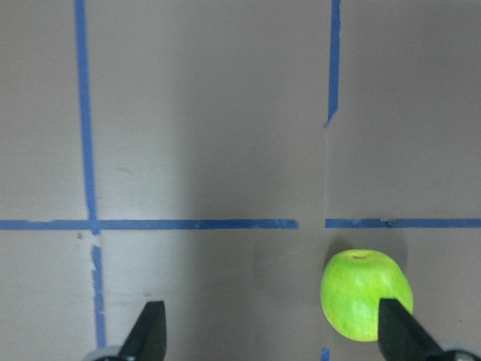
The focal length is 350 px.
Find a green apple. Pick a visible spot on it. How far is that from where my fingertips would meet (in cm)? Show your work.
Where the fingertips would meet: at (269, 307), depth ≈ 16.0 cm
Green apple: at (359, 277), depth ≈ 33.3 cm
Ahead = object depth − fingertip depth = 33.3 − 16.0 = 17.3 cm
Right of the fingertips ≈ 10.0 cm
Down from the fingertips ≈ 3.4 cm
Distance = √(ahead² + right² + down²) = √(17.3² + 10.0² + 3.4²) = 20.3 cm
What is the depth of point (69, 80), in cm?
35.7
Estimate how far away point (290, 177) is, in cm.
37.8
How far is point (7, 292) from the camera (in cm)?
37.7
